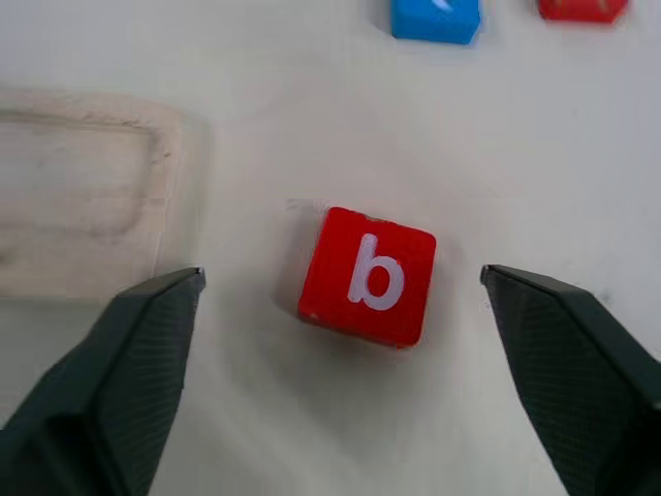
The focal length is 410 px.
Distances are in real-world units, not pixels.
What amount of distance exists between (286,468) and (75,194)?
9.2 centimetres

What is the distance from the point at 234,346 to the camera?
0.352 feet

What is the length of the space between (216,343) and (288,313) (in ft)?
0.067

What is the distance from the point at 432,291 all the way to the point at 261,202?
0.057 m

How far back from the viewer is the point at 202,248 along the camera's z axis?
4.56 inches

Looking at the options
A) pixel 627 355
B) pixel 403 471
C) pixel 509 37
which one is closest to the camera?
pixel 627 355

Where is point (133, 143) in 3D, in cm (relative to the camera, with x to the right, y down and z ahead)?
(-5.6, -3.1, 12.0)

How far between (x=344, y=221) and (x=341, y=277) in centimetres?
1.6

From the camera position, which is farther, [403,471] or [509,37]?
[509,37]

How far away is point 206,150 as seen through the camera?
12.7 centimetres

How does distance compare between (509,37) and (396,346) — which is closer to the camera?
(396,346)

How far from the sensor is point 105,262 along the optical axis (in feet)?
0.345

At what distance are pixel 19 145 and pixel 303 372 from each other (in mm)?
104

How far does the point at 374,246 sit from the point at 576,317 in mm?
53

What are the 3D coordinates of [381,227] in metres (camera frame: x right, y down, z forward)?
(0.016, -0.005, 0.112)

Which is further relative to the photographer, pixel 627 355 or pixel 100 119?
pixel 100 119

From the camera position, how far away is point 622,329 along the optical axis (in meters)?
0.067

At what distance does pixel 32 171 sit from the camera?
114mm

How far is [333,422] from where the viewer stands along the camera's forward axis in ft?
0.344

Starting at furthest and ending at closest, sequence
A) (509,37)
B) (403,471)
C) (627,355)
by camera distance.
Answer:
1. (509,37)
2. (403,471)
3. (627,355)

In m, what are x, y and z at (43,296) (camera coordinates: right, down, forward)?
(-0.070, 0.012, 0.101)

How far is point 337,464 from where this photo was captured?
0.102m

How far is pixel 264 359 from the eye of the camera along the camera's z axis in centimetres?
10.8
